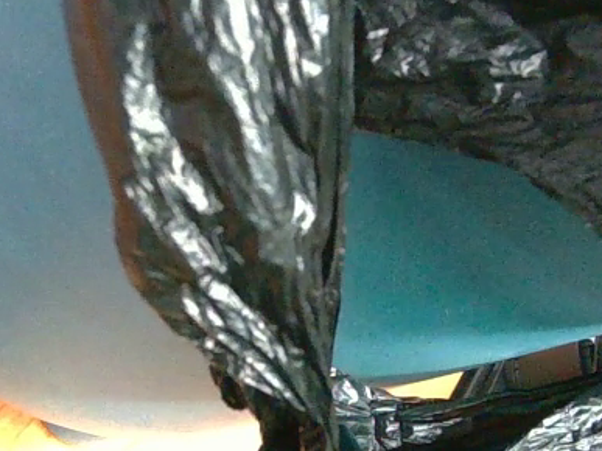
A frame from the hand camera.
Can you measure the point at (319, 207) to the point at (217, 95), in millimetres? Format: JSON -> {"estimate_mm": 17}
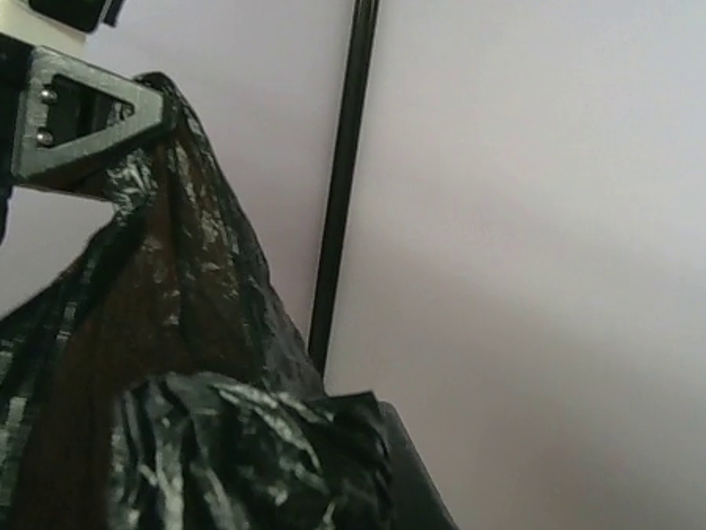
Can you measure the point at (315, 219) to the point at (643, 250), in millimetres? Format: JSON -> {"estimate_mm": 578}
